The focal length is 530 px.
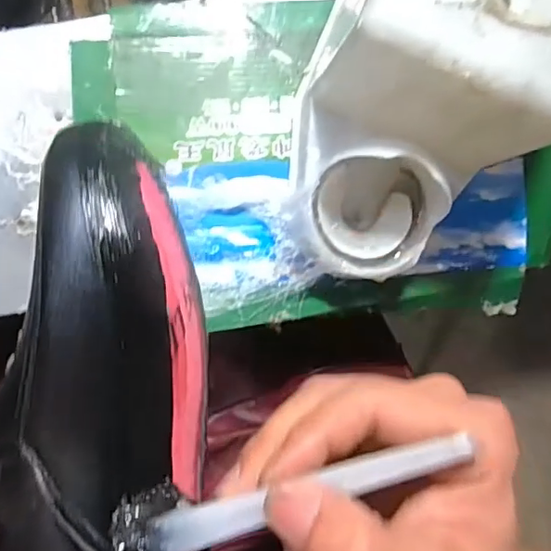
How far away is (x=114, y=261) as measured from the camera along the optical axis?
226 millimetres

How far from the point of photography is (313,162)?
36.1 centimetres

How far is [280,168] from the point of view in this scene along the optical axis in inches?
15.72

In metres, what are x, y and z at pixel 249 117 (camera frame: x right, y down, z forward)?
(-0.020, -0.123, 0.398)

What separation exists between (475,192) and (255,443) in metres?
0.29

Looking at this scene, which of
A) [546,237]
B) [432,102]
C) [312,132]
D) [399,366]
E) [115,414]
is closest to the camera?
[115,414]

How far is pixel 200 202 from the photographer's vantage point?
39.4 cm

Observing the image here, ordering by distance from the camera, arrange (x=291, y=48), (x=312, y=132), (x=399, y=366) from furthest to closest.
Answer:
(x=399, y=366) → (x=291, y=48) → (x=312, y=132)

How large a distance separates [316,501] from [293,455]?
2.1 centimetres

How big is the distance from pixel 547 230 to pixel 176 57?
12.88 inches

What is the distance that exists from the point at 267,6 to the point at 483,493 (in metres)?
0.36

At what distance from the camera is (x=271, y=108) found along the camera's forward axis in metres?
0.40

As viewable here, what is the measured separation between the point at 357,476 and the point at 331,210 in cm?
21.2

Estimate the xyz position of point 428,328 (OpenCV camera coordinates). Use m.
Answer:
(0.339, 0.113, 1.218)

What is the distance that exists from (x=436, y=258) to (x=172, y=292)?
257mm

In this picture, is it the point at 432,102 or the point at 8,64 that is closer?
the point at 432,102

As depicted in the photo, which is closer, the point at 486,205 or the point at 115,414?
the point at 115,414

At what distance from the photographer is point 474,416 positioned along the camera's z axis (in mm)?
201

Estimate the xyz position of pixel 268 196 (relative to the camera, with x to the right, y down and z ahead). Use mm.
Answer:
(-5, -60, 393)

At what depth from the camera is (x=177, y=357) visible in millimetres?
240

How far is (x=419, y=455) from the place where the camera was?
193 mm

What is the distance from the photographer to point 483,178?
0.42m
